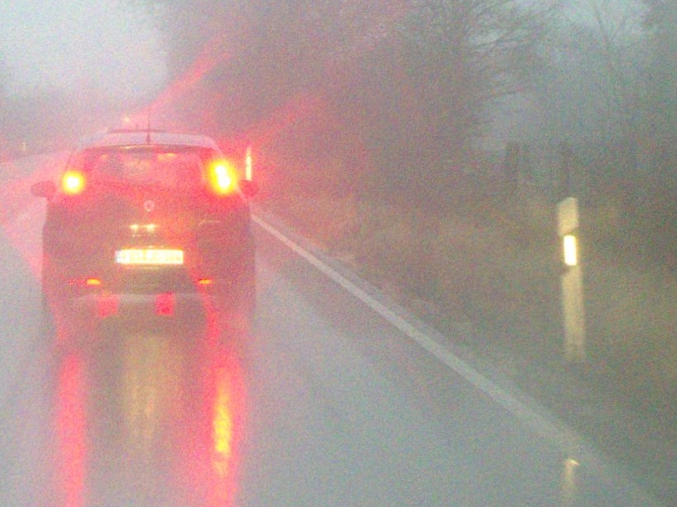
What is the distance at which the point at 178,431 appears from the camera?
2114 cm

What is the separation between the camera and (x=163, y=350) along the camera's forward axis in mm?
21157

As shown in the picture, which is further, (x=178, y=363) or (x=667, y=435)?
(x=178, y=363)

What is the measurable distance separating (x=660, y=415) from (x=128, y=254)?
6241mm

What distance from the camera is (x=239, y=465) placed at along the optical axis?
21.3m

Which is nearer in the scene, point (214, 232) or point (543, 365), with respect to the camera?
point (543, 365)

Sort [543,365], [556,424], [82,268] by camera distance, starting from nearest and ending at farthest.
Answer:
[556,424] < [543,365] < [82,268]

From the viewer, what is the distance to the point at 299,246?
21221mm

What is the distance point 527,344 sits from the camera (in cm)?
1872

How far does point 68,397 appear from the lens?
21.1 metres

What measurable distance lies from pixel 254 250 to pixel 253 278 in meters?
0.22

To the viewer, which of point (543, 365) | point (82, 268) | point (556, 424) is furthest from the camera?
point (82, 268)

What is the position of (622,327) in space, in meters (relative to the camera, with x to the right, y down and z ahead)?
(1.83, 0.47, 18.60)

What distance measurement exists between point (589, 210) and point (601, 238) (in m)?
0.20

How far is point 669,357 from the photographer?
60.9 feet

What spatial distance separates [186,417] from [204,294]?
91 cm

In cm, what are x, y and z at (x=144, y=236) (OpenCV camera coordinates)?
(-143, -13, 2113)

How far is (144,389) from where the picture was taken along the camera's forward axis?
21178 millimetres

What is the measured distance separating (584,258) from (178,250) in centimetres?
382

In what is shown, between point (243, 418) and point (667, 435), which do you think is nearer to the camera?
point (667, 435)

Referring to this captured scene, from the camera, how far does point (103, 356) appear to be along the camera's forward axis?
69.3 feet

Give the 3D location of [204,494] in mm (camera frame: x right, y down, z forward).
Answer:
(-987, 1767, 21149)

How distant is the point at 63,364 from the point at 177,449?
1046mm
